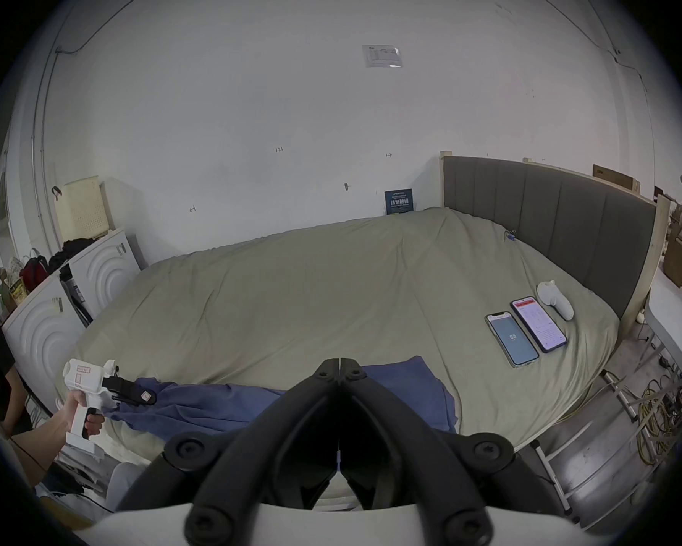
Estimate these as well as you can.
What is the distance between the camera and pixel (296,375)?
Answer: Close to 14.5in.
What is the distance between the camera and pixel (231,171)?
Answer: Close to 42.0in.
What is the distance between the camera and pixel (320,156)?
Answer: Close to 42.9in.
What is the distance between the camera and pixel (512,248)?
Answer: Close to 22.7in.
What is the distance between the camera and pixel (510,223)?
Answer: Close to 25.3in.
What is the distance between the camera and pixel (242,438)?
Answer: Close to 1.9in.
